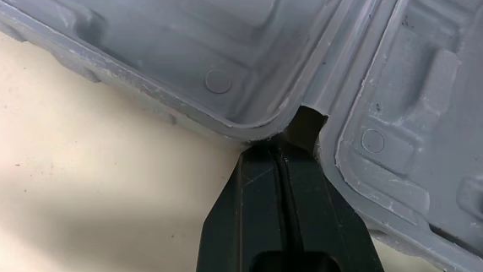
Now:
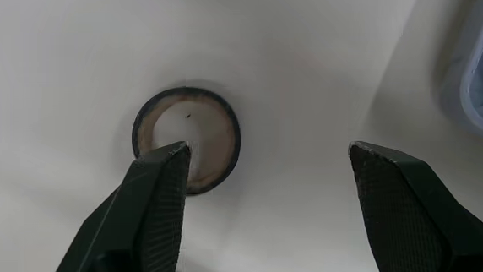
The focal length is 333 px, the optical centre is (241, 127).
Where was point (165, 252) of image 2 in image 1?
on the gripper
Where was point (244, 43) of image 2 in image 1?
out of view
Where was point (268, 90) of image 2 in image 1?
out of view
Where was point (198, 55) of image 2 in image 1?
out of view
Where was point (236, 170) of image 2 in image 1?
out of view
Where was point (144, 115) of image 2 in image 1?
out of view
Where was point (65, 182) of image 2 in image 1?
out of view
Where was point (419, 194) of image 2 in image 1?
on the gripper
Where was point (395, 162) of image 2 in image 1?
on the gripper
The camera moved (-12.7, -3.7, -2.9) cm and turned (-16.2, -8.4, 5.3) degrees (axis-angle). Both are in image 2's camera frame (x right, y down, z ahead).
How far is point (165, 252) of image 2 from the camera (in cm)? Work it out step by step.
In image 1: it moves with the camera, so can't triangulate
Depth ≈ 7.5 cm
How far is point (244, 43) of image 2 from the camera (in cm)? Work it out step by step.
In image 1: out of view, so can't triangulate
Depth ≈ 13.3 cm
